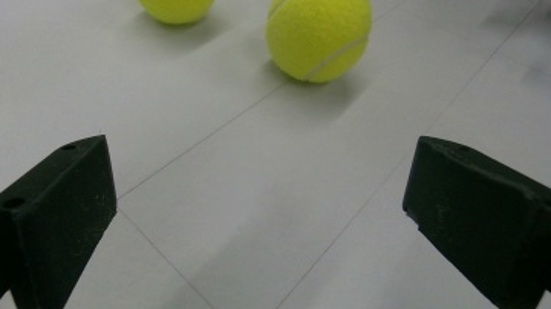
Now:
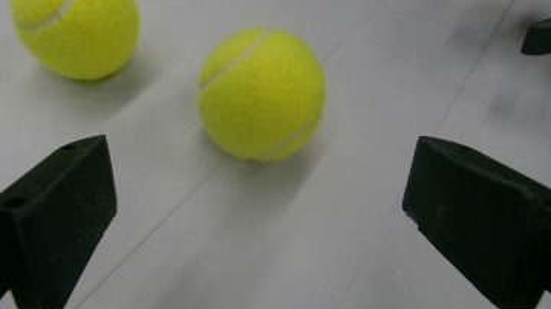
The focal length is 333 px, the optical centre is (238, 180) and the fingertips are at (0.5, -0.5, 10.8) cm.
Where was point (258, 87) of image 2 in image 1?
[319, 3]
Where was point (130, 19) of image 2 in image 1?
out of view
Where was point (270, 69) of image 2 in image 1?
out of view
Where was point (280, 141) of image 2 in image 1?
[335, 52]
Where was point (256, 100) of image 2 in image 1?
[317, 13]
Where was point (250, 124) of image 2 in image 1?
[311, 34]
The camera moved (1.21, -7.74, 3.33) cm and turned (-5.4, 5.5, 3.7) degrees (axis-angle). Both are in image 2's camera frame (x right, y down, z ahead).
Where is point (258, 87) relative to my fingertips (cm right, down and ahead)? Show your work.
In image 1: (319, 3)
Lens distortion: small
With the camera's turn undone = (319, 3) rotated by (5.4, -5.5, -3.7) degrees = (276, -40)
Disparity in y = -40 - 87 = -127 px
Pixels from centre = -40 - 180 = -220 px
Depth = (focal length * move down - pixels from centre * move ahead) / disparity = (333 * (-7.74) - (-220) * 3.33) / (-127) = (-2577.42 - (-732.6)) / (-127) = -1844.82 / (-127) = 14.5 cm
Right of the camera = (x - centre x) * depth / focal length = (258 - 238) * 14.5 / 333 = 0.9 cm
Down from the camera = (y - centre y) * depth / focal length = (87 - 180) * 14.5 / 333 = -4.0 cm
Offset = (right, down, depth) - fingertips = (0.9, -4.0, 14.5) - (0.5, -0.5, 10.8) = (0.4, -3.5, 3.7) cm
Would closing now pinch that exact spot? no
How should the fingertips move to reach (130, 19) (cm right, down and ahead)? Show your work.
In image 1: out of view, so can't triangulate
Depth ≈ 18.3 cm
Right of the camera ≈ -6.0 cm
Down from the camera ≈ -9.0 cm
Offset = (right, down, depth) - fingertips = (-6.0, -9.0, 18.3) - (0.5, -0.5, 10.8) = (-6.5, -8.5, 7.5) cm
Would closing now pinch that exact spot? no
